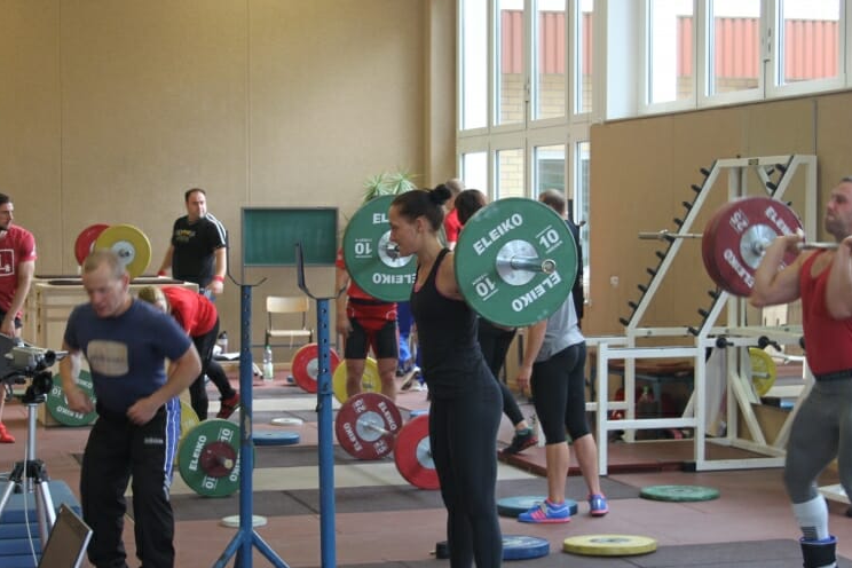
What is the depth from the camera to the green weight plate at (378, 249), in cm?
470.7
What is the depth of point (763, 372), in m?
7.98
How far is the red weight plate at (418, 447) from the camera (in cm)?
664.8
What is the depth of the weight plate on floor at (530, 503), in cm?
624.2
